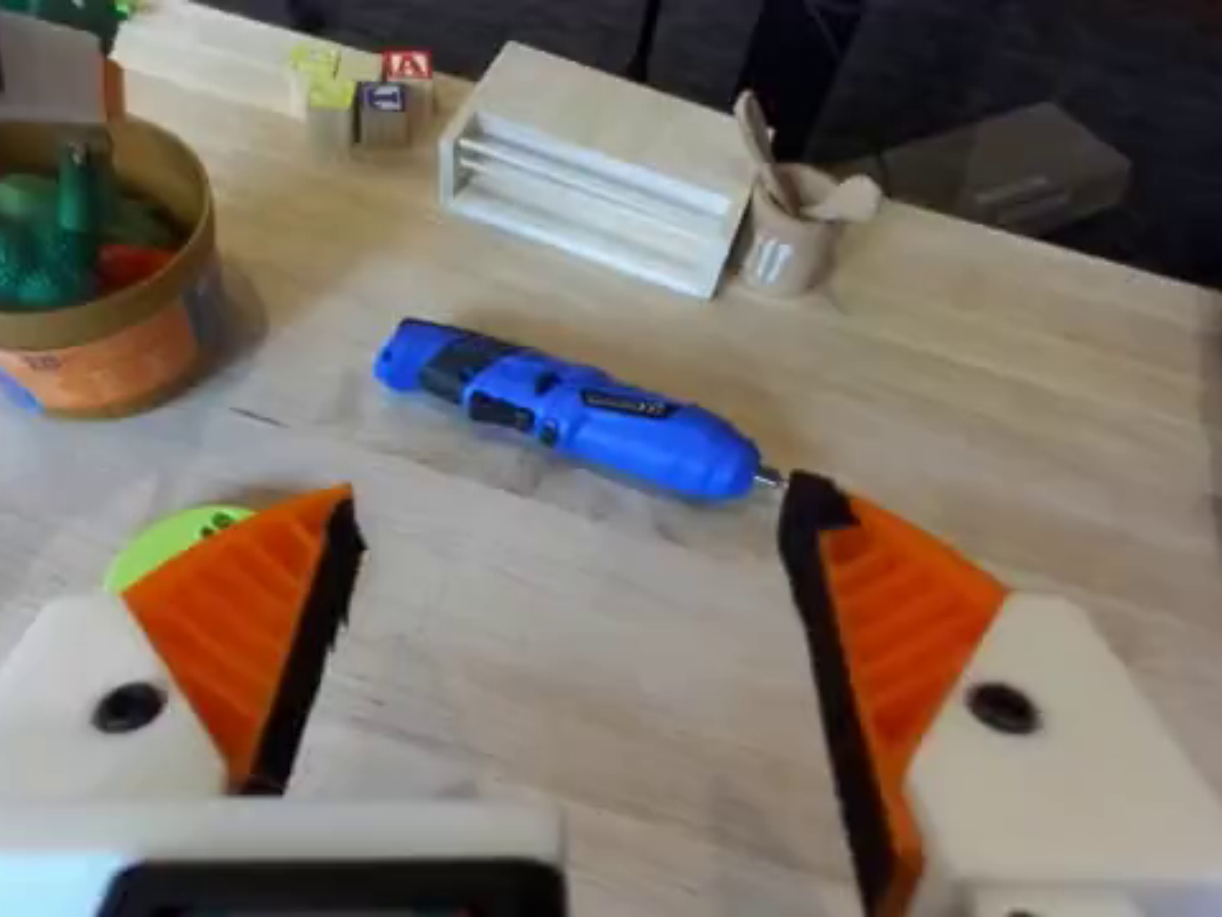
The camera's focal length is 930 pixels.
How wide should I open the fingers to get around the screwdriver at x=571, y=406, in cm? Maybe 4.8cm.
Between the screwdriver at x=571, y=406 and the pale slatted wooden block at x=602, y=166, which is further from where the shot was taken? The pale slatted wooden block.
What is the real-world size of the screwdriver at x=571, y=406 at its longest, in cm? It measures roughly 20.8cm.
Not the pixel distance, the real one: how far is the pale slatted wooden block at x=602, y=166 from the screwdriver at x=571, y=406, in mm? About 173mm, straight-line.
